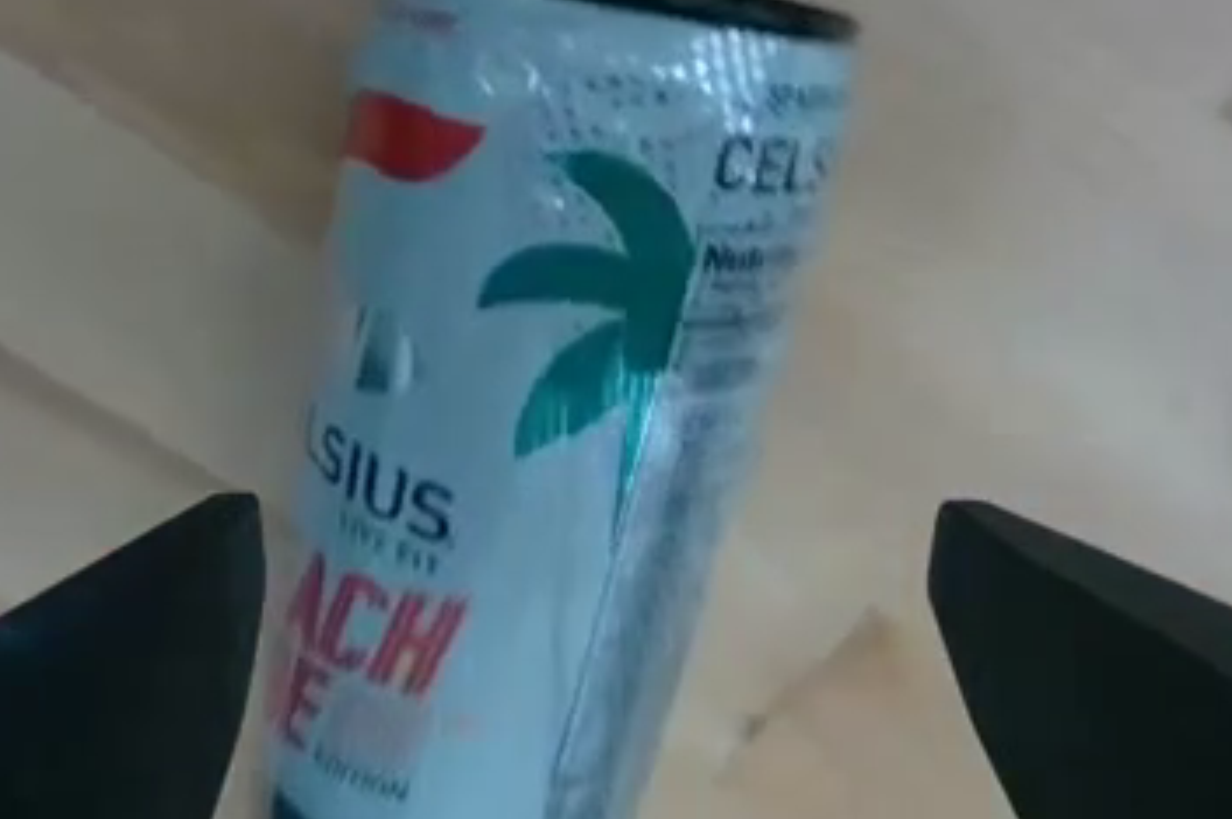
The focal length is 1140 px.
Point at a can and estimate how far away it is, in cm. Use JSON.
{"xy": [600, 106], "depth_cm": 10.8}
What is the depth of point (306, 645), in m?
0.142
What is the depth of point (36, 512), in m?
0.203
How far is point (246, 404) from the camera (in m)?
0.189
